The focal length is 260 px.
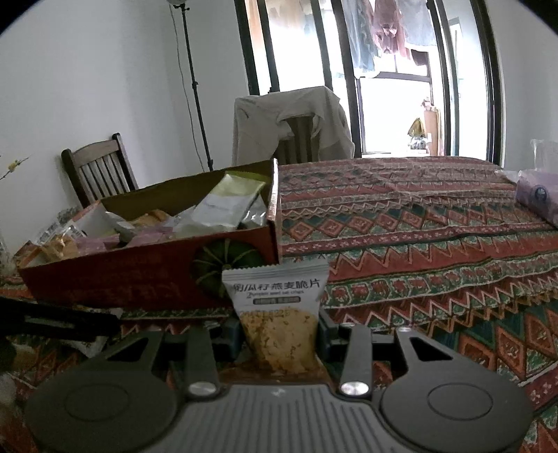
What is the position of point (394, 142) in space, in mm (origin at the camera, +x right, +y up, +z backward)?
(1648, 1574, -3243)

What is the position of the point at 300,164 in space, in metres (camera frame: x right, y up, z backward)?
(0.048, 0.211, -0.605)

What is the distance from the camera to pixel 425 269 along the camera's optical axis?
0.214m

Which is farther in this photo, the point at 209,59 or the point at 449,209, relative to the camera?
the point at 209,59

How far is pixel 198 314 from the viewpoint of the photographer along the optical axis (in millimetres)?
208

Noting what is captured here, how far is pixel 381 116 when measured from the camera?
9.923 ft

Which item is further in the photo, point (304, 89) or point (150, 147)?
point (150, 147)

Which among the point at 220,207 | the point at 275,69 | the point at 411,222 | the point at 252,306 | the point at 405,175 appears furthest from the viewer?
the point at 275,69

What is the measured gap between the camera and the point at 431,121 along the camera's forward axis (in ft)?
9.838

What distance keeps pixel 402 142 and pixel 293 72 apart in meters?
2.321

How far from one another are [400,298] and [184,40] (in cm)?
193.6

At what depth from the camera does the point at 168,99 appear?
1.517 metres

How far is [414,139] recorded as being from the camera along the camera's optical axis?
3.182 metres

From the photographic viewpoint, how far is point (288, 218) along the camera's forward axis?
0.349 m

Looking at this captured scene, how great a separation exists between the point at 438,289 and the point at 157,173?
1.617 m

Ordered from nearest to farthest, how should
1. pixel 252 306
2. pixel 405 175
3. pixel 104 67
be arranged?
pixel 252 306, pixel 405 175, pixel 104 67

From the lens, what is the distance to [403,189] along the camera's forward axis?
39.4 cm

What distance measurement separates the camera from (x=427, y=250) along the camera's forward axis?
0.240 meters

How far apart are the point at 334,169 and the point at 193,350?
52.4cm

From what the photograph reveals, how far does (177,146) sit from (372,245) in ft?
6.034

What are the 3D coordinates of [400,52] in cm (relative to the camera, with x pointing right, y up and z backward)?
(152.5, 252.5, -228.7)

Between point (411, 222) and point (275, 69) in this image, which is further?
point (275, 69)

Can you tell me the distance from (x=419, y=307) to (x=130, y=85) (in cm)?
162.5
